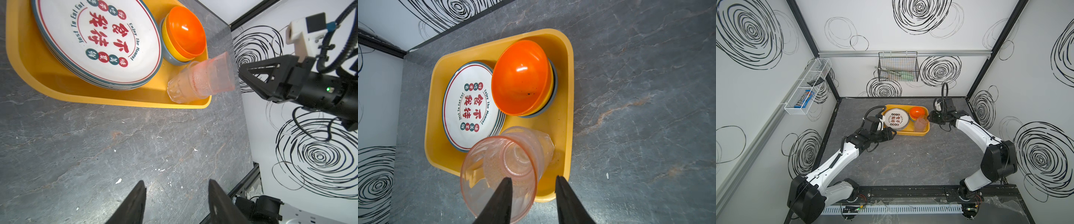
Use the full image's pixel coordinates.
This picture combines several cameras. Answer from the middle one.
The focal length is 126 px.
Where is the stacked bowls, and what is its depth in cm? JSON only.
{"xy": [520, 81], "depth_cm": 22.8}
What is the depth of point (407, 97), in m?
0.518
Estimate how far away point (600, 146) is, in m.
0.217
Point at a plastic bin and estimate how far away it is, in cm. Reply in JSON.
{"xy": [569, 97], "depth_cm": 17.4}
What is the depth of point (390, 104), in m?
0.561
